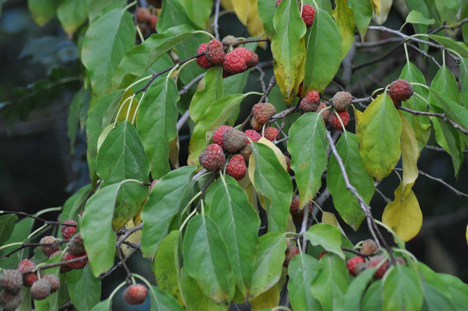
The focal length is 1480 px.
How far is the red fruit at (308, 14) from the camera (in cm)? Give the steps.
Opposite edges: (311, 5), (306, 28)
True span ~ 2.2 cm
Span in the image = sqrt((311 - 306)**2 + (28 - 5)**2) = 24 px
Depth = focal length * true span / span in the image = 1480 * 2.2 / 24 = 135.7 cm
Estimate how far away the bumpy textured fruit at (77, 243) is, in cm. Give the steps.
Opposite edges: (79, 232), (79, 255)
True span ~ 2.1 cm
Span in the image = 255 - 232 = 23 px
Depth = focal length * true span / span in the image = 1480 * 2.1 / 23 = 135.1 cm
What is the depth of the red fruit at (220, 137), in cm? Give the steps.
Opposite edges: (226, 125), (216, 144)
True span ~ 2.0 cm
Span in the image = sqrt((226 - 216)**2 + (144 - 125)**2) = 21 px
Depth = focal length * true span / span in the image = 1480 * 2.0 / 21 = 141.0 cm
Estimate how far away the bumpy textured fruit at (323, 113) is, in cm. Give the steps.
Opposite edges: (316, 107), (328, 122)
True span ~ 1.7 cm
Span in the image = sqrt((328 - 316)**2 + (122 - 107)**2) = 19 px
Depth = focal length * true span / span in the image = 1480 * 1.7 / 19 = 132.4 cm
